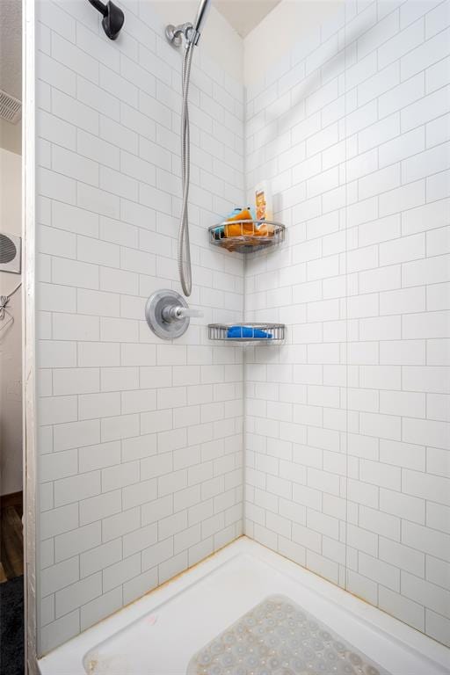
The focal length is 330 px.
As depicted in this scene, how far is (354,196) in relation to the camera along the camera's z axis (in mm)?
1147

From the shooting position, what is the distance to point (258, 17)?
147cm

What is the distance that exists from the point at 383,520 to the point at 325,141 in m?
1.35

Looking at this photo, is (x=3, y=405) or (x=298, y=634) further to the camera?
(x=3, y=405)

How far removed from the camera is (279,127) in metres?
1.40

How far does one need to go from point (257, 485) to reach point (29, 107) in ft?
5.18

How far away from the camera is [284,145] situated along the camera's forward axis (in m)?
1.38

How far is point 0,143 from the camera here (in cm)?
188

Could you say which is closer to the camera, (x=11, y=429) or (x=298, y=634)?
(x=298, y=634)

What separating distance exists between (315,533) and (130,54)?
1.85 m

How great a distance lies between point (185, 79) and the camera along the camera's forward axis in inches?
44.3

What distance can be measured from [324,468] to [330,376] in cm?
35

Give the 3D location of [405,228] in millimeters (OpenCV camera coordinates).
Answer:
(563, -341, 1020)

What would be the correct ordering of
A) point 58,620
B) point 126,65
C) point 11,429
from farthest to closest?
point 11,429, point 126,65, point 58,620

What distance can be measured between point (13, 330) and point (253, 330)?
1.47 m

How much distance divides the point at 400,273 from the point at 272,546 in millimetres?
1202

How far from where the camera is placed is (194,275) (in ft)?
4.37

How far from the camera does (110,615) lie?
1.05 m

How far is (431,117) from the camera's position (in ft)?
3.19

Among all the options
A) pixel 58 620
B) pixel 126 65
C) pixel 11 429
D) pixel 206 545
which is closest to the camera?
pixel 58 620

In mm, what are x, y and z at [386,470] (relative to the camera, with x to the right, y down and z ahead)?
(522, 431, 1058)

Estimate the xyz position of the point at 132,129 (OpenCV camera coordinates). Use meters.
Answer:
(-0.32, -0.72, 1.13)

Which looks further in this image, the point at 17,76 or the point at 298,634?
the point at 17,76
